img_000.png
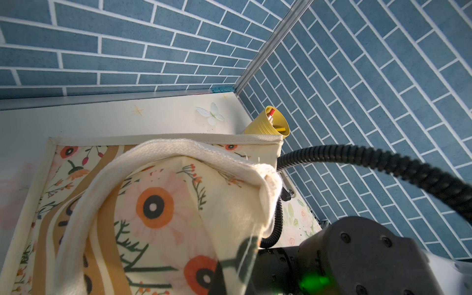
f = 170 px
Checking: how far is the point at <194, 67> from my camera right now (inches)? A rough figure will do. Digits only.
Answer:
21
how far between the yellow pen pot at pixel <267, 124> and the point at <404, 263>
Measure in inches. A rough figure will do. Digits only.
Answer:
17
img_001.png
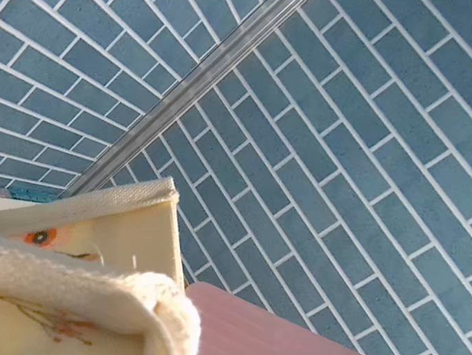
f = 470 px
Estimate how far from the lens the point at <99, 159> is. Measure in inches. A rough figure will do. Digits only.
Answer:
33
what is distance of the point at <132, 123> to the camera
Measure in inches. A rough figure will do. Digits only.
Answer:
33
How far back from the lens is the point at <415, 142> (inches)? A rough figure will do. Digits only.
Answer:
31
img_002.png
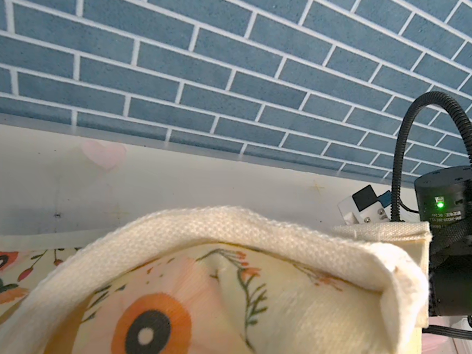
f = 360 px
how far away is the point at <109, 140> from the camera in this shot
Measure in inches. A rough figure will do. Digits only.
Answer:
22
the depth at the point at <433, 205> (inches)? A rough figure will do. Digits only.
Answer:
10
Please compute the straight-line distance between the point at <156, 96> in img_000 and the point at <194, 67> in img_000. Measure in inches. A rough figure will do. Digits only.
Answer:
6
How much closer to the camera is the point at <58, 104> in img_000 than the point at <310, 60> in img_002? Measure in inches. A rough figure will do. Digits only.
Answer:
7
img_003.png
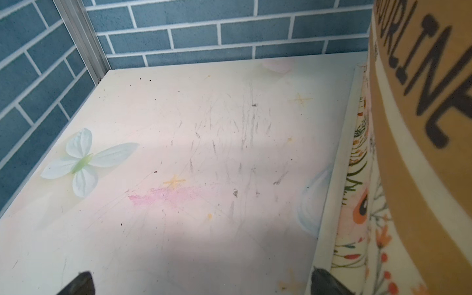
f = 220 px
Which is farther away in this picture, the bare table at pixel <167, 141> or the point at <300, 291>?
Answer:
bare table at pixel <167, 141>
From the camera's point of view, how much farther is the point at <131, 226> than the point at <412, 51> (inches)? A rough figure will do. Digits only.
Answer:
3
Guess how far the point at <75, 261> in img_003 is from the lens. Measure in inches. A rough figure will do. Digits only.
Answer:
7
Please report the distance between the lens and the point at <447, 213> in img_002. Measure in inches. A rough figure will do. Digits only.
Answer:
10
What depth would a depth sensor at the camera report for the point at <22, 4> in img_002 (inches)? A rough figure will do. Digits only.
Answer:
18
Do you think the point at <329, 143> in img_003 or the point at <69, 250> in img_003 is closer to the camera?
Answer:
point at <69, 250> in img_003
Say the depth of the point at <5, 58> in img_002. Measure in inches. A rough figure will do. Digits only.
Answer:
20
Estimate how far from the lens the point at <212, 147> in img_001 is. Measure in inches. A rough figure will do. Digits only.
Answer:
33
